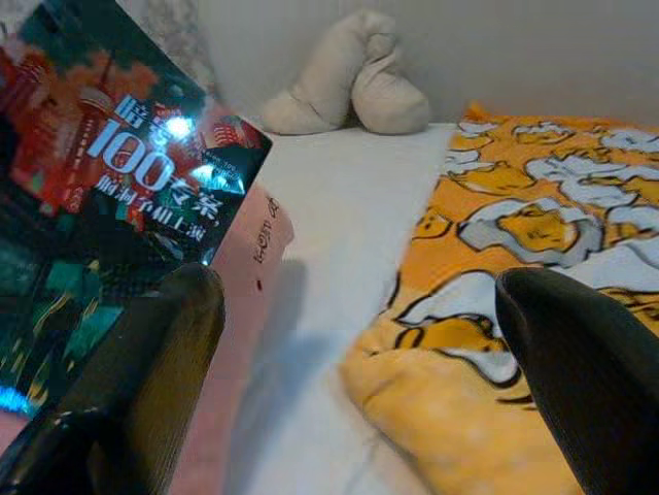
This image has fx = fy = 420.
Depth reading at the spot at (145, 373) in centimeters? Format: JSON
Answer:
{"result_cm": 6.1}
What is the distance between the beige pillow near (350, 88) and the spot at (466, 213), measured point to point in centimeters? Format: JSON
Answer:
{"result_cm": 61.4}
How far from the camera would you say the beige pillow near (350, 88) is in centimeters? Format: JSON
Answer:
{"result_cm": 107.6}
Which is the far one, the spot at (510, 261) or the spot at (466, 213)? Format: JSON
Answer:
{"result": "spot at (466, 213)"}
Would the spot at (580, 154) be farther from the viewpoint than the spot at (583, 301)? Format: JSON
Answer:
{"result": true}
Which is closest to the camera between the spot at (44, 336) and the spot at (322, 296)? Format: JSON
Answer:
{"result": "spot at (44, 336)"}
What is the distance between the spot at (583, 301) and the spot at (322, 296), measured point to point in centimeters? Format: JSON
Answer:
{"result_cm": 38.8}
